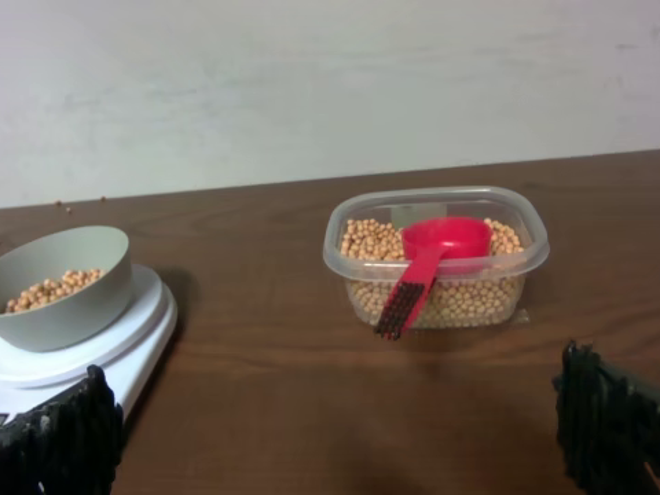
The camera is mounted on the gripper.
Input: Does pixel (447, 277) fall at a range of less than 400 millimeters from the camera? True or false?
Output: True
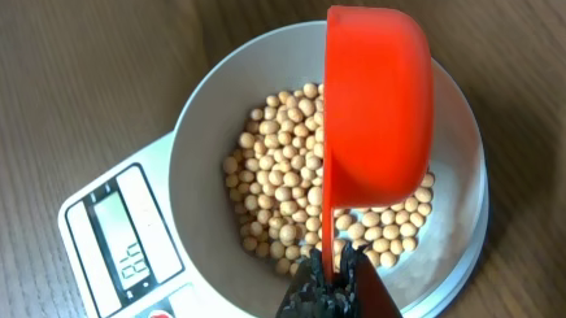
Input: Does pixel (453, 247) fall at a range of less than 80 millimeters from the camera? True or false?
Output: False
